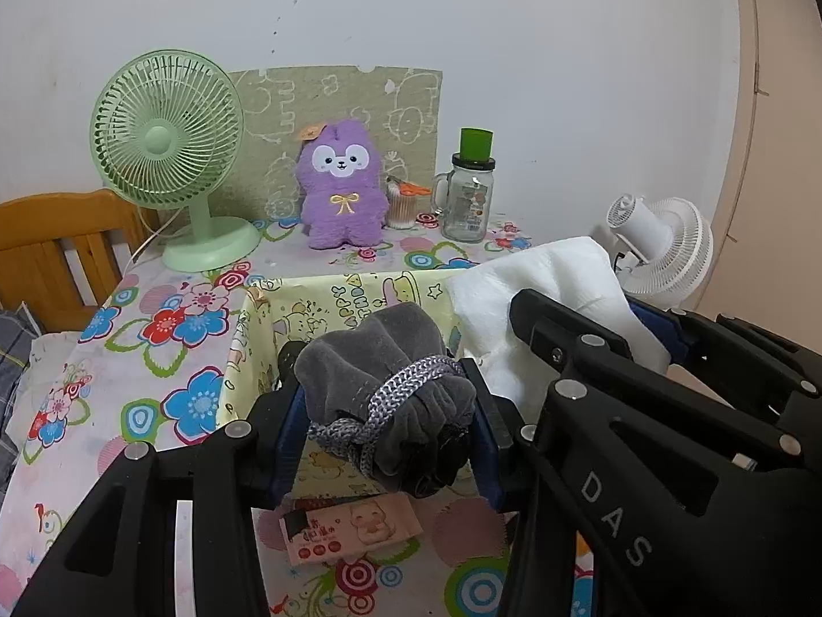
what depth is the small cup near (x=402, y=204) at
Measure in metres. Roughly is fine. 0.60 metres
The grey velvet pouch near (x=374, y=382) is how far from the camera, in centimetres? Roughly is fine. 9 centimetres
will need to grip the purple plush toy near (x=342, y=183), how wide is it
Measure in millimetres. 129 millimetres
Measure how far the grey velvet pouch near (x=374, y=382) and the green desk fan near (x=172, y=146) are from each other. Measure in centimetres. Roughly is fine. 40 centimetres
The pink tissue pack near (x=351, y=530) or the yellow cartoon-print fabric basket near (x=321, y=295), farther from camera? the yellow cartoon-print fabric basket
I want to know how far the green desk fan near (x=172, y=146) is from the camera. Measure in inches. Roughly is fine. 14 inches
